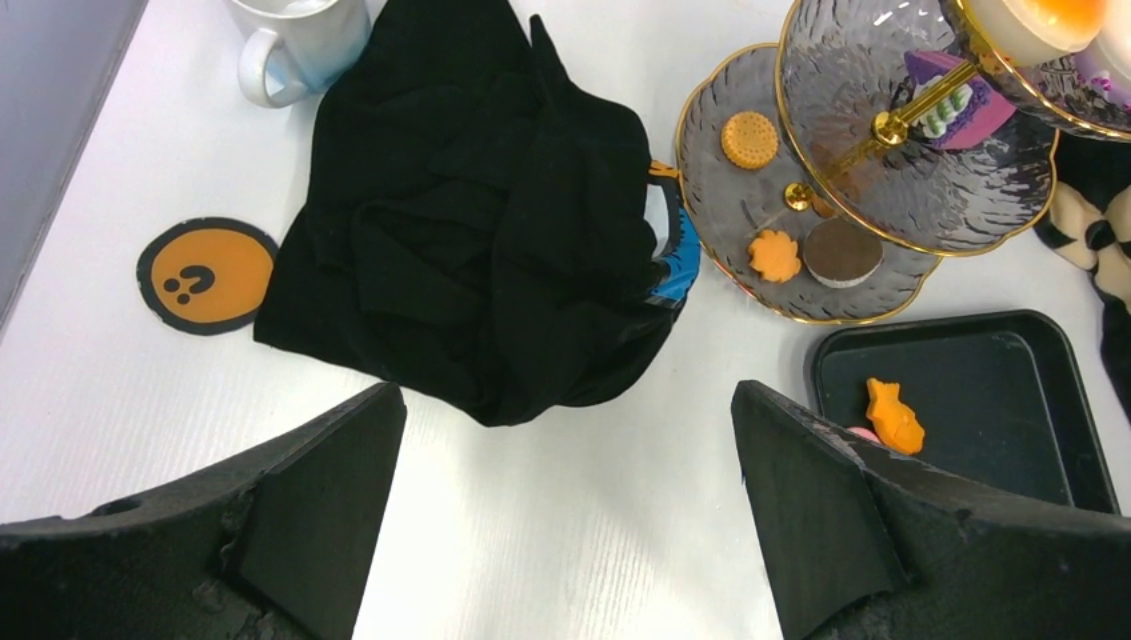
the flower cookie @ x=774, y=255 grasp width: 4 cm
the round cookie @ x=748, y=140 est. width: 5 cm
the flower cookie @ x=774, y=255 to the single stand @ x=714, y=194 dist: 7 cm
the flower cookie @ x=774, y=255 z-depth: 45 cm
